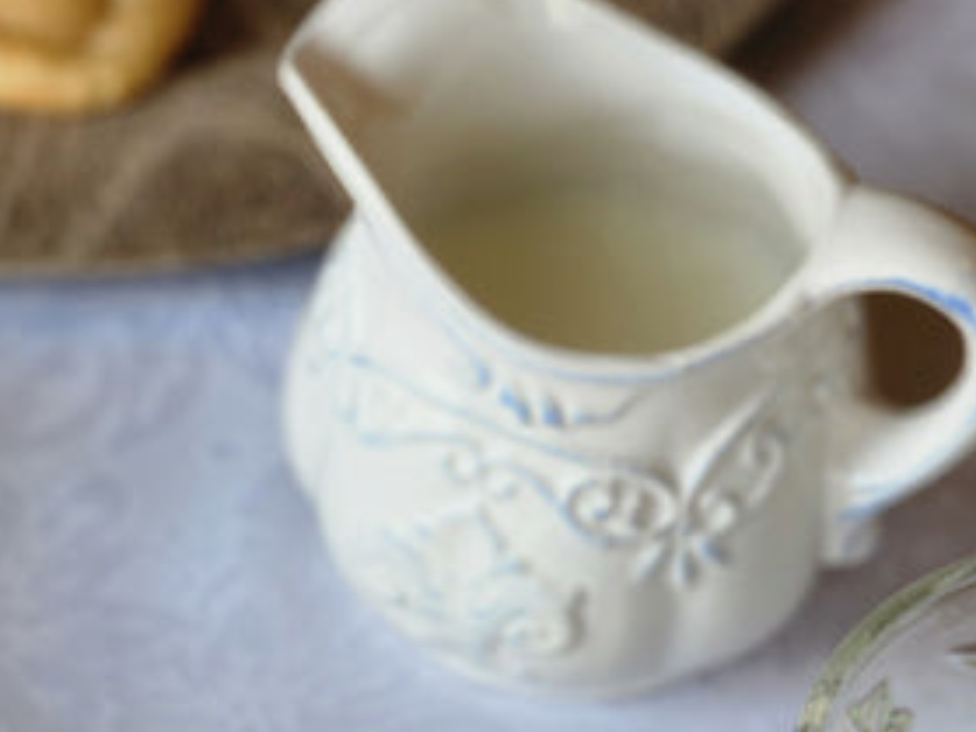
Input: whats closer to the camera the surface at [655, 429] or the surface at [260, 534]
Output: the surface at [655, 429]
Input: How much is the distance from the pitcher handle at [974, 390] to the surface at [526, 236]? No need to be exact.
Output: 79 millimeters
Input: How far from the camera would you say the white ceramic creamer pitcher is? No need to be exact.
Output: 533 millimeters
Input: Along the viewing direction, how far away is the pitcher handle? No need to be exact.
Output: 509 millimeters
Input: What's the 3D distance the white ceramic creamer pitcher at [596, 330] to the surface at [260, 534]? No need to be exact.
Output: 74 millimeters
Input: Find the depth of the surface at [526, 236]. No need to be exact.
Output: 544 millimeters
